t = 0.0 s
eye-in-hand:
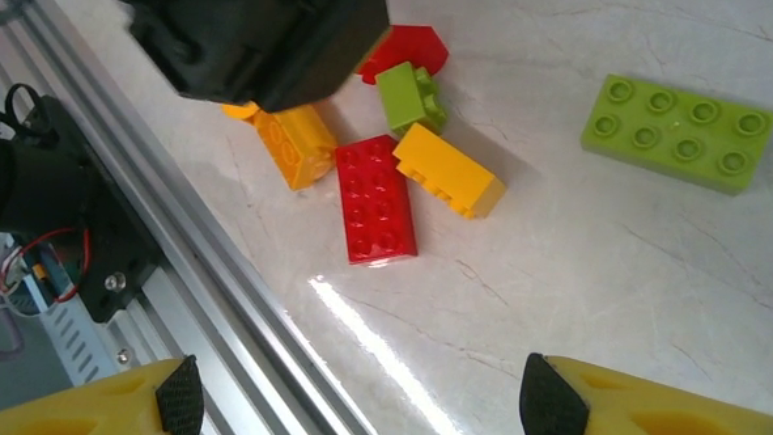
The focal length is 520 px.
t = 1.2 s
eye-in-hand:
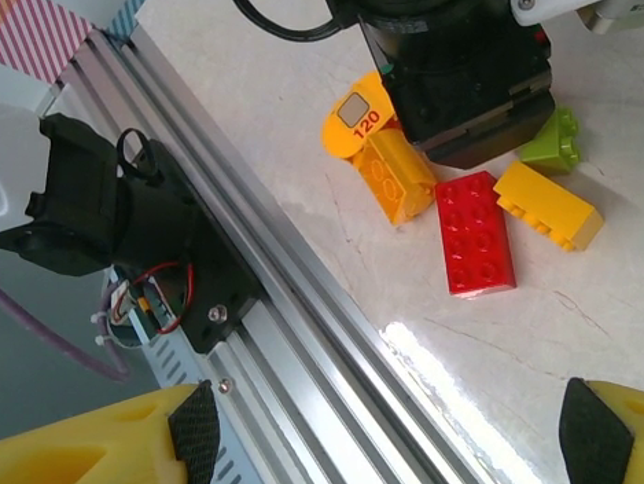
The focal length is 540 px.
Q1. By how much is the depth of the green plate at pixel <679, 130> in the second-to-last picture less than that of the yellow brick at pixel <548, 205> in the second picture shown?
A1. 0.051 m

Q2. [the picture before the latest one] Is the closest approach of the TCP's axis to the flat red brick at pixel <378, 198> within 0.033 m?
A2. No

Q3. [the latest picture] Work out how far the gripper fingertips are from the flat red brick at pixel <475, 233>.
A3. 0.204 m

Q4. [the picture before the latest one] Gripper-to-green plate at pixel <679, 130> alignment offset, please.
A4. 0.132 m to the right and 0.002 m up

